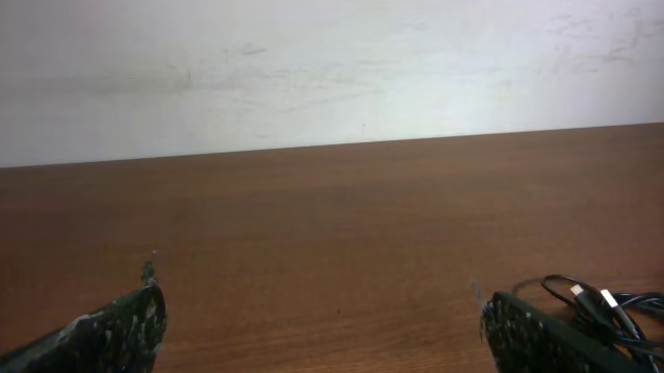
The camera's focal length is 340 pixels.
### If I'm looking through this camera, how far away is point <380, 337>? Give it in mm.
279 mm

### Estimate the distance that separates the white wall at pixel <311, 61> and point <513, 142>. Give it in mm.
396 mm

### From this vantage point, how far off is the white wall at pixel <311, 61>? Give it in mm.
560 mm

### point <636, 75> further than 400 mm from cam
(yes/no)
yes

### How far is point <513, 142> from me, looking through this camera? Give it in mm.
619 mm

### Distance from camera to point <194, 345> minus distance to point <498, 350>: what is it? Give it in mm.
185 mm

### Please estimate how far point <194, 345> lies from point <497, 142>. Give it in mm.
583 mm

